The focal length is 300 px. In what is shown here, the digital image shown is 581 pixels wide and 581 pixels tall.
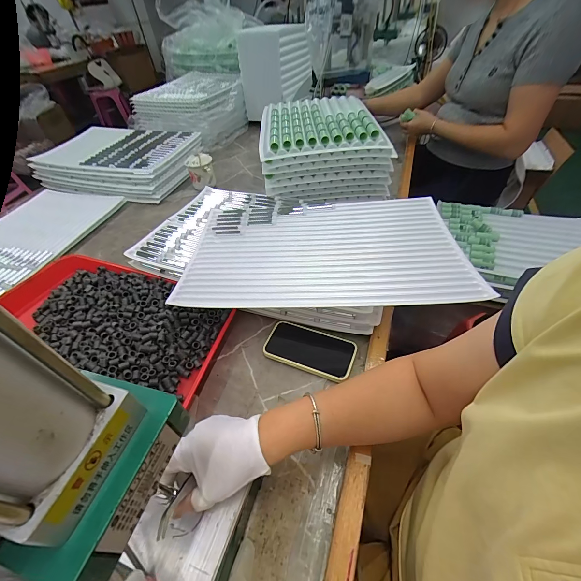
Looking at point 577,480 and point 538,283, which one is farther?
point 538,283

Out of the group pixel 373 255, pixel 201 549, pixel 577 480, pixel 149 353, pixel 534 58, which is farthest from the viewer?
pixel 534 58

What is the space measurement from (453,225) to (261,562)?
91.0 centimetres

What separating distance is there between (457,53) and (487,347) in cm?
117.4

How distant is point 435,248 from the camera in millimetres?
546

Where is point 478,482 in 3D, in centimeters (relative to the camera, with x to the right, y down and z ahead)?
(13.9, 14.1, 21.8)

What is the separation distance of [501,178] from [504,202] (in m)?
0.20

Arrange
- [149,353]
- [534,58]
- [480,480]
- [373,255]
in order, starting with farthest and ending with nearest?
[534,58], [373,255], [149,353], [480,480]

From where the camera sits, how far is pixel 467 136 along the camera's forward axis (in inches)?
36.44

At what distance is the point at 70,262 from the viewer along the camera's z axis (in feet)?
2.02

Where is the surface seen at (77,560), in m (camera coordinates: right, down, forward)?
(-0.106, 0.135, 0.147)

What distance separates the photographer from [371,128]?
0.69 metres

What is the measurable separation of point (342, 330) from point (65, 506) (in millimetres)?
423

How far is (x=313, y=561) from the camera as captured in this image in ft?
1.07

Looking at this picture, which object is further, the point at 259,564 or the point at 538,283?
the point at 259,564

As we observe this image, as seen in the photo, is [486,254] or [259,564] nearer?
[259,564]

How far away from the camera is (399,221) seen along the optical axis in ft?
2.02

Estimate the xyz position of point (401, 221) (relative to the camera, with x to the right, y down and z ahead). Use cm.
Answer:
(23.0, -14.4, 61.3)

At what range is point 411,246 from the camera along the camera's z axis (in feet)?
1.82

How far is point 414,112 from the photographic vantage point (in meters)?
1.03

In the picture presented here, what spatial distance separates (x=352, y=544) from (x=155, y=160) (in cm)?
104.2

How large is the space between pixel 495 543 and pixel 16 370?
0.29m

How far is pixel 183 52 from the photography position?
1394 millimetres
